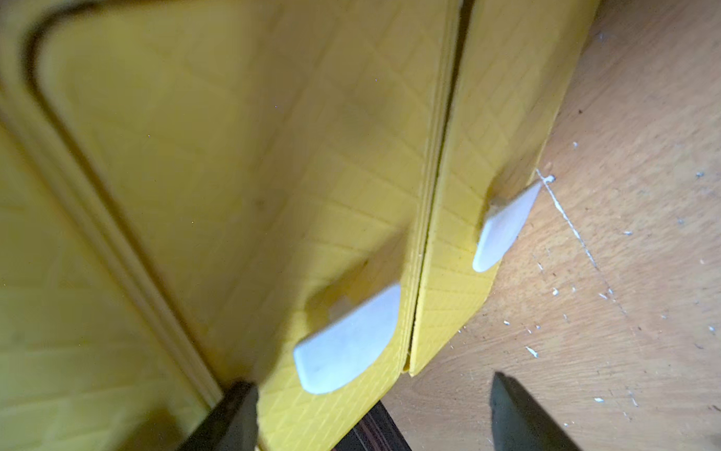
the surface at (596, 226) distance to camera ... 15 cm
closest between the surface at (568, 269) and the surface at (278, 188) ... The surface at (278, 188)
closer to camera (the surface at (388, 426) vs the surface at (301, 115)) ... The surface at (301, 115)
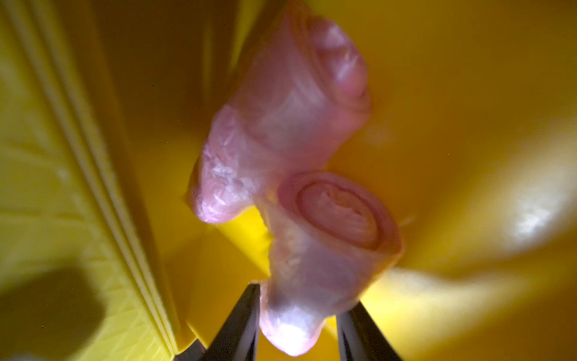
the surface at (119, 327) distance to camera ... 7 cm
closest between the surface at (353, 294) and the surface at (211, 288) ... The surface at (353, 294)
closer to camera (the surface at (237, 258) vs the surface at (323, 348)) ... The surface at (323, 348)
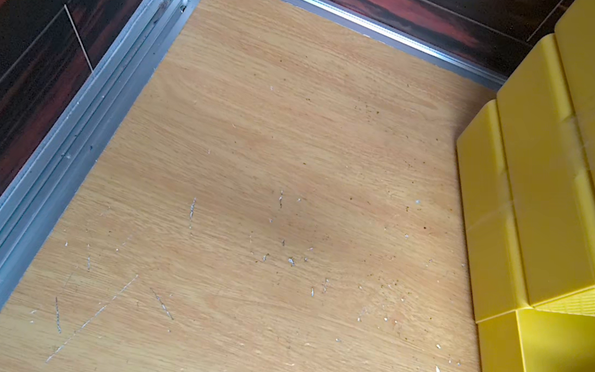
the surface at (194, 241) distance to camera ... 34 cm
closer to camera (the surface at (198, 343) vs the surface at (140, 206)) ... The surface at (198, 343)
